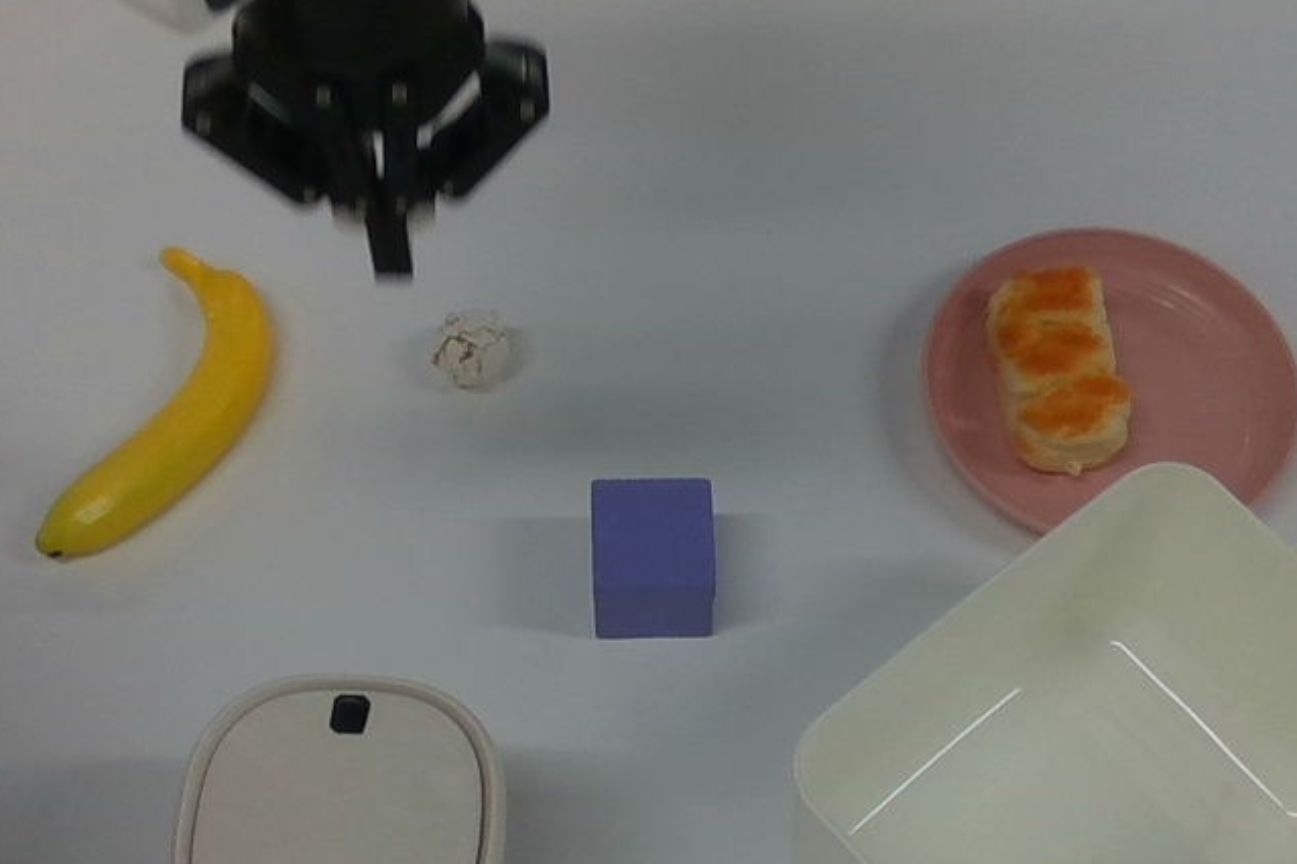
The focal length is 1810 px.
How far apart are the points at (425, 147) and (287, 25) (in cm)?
10.6
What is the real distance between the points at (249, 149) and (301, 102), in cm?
3.0
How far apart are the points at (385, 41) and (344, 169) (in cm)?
8.0
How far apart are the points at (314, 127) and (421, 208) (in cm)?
6.3
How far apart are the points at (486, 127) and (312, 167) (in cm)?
6.8
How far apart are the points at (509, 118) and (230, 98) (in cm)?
9.5
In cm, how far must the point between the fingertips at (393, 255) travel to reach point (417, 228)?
2.5
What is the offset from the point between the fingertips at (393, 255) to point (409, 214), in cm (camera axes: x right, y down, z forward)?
1.0, -0.9, -2.9
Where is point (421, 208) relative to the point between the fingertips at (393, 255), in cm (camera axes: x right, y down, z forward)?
1.5, -1.0, -3.2
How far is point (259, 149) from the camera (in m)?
0.630
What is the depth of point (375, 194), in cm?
66.7
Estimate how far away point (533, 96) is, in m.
0.616
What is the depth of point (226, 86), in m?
0.614
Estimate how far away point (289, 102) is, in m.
0.613
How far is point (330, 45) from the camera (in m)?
0.560
